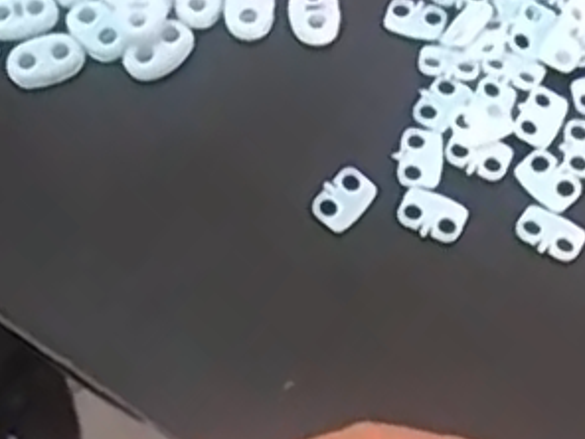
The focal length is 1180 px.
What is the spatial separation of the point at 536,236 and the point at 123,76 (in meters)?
0.130

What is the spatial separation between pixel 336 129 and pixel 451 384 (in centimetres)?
7.9

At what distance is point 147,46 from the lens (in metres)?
0.349

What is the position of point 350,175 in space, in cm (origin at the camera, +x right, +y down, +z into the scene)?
(1.6, -1.3, 33.4)

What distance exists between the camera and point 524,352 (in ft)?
1.037

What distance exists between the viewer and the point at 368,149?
337 mm

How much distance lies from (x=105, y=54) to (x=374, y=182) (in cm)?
9.0

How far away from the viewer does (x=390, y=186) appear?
1.096ft

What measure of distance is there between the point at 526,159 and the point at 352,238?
2.18 inches

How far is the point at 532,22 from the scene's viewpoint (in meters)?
0.354

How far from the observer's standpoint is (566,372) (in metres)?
0.314

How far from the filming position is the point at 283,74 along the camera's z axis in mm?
352

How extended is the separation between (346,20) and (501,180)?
0.069 meters

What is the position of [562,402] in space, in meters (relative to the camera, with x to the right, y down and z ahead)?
(0.071, 0.048, 0.311)

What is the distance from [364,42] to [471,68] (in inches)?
1.31

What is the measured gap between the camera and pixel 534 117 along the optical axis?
34.1 centimetres

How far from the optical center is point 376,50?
1.158 ft

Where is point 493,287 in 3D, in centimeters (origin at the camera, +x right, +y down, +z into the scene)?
(5.5, 1.8, 32.2)
